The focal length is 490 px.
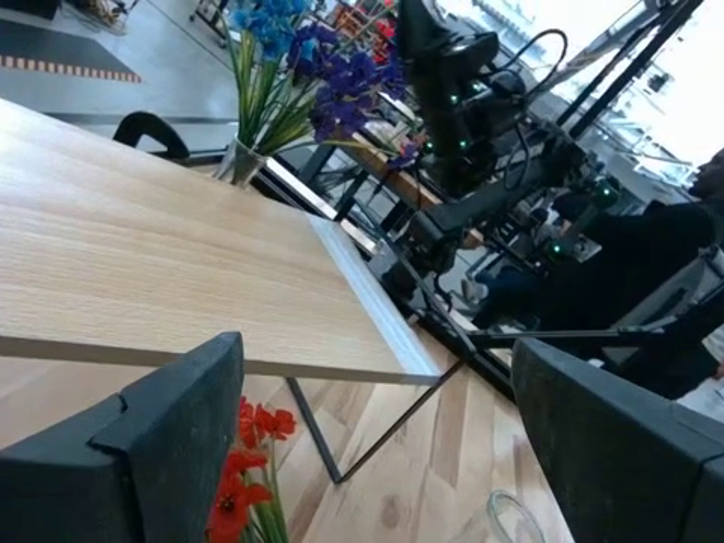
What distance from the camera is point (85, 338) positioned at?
0.659 ft

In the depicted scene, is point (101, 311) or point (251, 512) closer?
point (101, 311)

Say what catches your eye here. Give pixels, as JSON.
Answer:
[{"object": "person", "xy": [699, 227]}]

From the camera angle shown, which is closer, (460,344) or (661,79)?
(460,344)

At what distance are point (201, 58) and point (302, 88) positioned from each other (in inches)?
182.75

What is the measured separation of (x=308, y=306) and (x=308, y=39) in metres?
0.260

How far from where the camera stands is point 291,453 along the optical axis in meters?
0.433

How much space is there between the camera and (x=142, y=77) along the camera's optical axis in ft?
10.824

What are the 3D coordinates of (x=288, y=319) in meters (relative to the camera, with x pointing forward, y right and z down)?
(0.313, -0.047, 0.031)

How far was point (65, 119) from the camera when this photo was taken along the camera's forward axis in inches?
91.20

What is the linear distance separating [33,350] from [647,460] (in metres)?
0.208

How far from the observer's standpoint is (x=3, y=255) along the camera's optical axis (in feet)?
0.672

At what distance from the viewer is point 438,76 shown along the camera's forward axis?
0.580m

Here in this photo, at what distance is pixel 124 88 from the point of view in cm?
299.8

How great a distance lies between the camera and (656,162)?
395.6cm

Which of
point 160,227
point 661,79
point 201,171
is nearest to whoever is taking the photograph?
point 160,227

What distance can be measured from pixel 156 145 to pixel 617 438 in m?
0.734

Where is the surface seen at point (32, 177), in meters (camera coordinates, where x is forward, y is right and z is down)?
(0.255, -0.179, -0.051)
